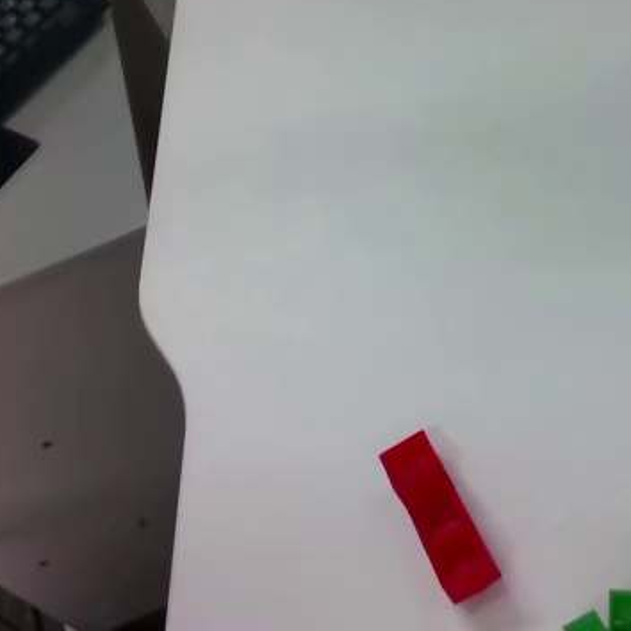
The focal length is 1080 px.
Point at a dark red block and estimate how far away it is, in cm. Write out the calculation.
Pixel: (464, 567)
Edge pixels: (399, 443), (477, 592)
Size in the image = sqrt((477 - 399)**2 + (592 - 443)**2) = 168 px
Actual size ~ 4.9 cm
Depth = focal length * actual size / size in the image = 1080 * 4.9 / 168 = 31.5 cm
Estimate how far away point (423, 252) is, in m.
0.370
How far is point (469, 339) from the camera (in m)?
0.343
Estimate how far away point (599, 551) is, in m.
0.292
